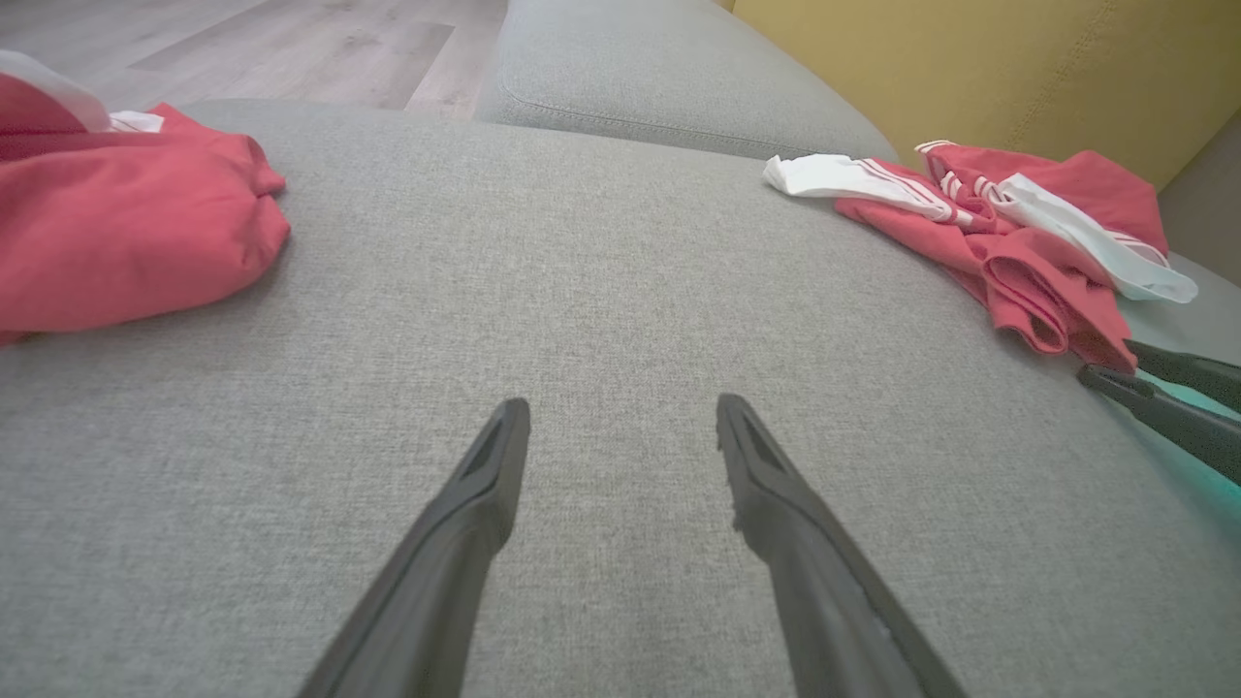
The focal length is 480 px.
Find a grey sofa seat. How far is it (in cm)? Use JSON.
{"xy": [652, 71], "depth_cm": 57.2}
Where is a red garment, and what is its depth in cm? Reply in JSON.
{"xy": [143, 226], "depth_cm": 13.9}
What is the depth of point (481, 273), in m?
0.21
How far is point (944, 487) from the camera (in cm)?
17.3
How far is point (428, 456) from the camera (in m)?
0.15
